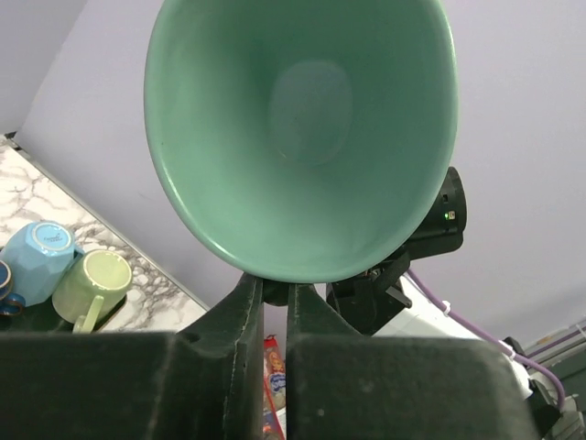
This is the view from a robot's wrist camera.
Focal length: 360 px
Estimate the distance that separates the point at <221, 45> and the point at <68, 80>. (in centimetres) Round it.

68 centimeters

How far does the point at <449, 333> lie from the point of view of this shot? (in centimetres) Round it.

34 centimeters

Let me know the depth of the point at <377, 163>. (in centimetres) Round it.

14 centimeters

How far into the scene is the point at <221, 45>, counting from the camera? (in centimetres) Round it.

13 centimeters

Does the point at <68, 80> appear deeper in the image than the point at <254, 275>? True or false?

True

From where the camera stands, is the point at <338, 137> or the point at <396, 104> closer?

The point at <396, 104>

Estimate, in the real 3D scene, the distance from the point at <377, 163> to the point at <396, 104>. (in centimetres) Round it.

2 centimeters

